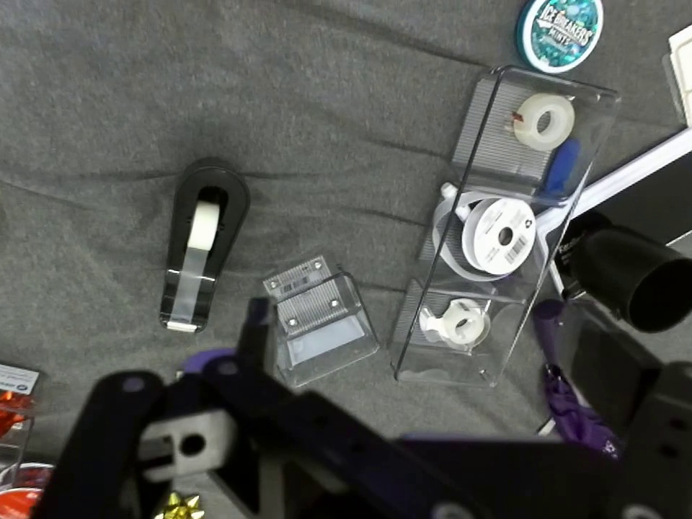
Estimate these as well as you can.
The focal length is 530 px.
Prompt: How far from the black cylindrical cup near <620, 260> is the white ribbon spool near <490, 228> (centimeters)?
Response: 12.8 cm

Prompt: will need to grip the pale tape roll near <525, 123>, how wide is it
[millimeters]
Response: 61 mm

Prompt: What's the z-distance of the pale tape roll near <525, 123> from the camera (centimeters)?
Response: 53.5 cm

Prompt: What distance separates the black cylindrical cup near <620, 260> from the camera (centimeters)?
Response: 52.8 cm

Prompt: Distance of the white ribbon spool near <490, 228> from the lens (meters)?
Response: 0.560 m

